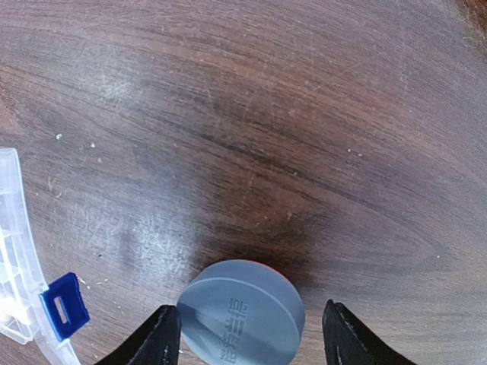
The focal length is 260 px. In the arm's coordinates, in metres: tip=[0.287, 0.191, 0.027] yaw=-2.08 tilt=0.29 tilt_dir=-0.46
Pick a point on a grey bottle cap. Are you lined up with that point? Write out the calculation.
Grey bottle cap: at (242, 311)
Spot straight below the gripper: (251, 318)
Error right in the picture ≈ -0.003 m
Error up in the picture ≈ 0.009 m
Picture right, in the arm's axes = (cos(yaw), sin(yaw)) = (cos(-2.08), sin(-2.08)) = (-0.487, -0.873)
Picture up, in the arm's axes = (-sin(yaw), cos(yaw)) = (0.873, -0.487)
Move = error right * picture right + error up * picture up = -0.003 * (-0.487, -0.873) + 0.009 * (0.873, -0.487) = (0.009, -0.002) m
New position = tip + move = (0.287, 0.191) + (0.009, -0.002) = (0.296, 0.189) m
Length of the move = sqrt(0.009^2 + (-0.002)^2) = 0.009 m
Lined up (within 0.02 m)? 0.009 < 0.02, so yes
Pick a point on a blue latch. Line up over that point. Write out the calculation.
Blue latch: at (65, 308)
Spot straight below the gripper: (251, 318)
Error right in the picture ≈ -0.075 m
Error up in the picture ≈ 0.006 m
Picture right, in the arm's axes = (cos(yaw), sin(yaw)) = (cos(-2.08), sin(-2.08)) = (-0.487, -0.873)
Picture up, in the arm's axes = (-sin(yaw), cos(yaw)) = (0.873, -0.487)
Move = error right * picture right + error up * picture up = -0.075 * (-0.487, -0.873) + 0.006 * (0.873, -0.487) = (0.042, 0.063) m
New position = tip + move = (0.287, 0.191) + (0.042, 0.063) = (0.329, 0.254) m
Length of the move = sqrt(0.042^2 + 0.063^2) = 0.076 m
Lined up before the move (within 0.02 m)? 0.076 >= 0.02, so no
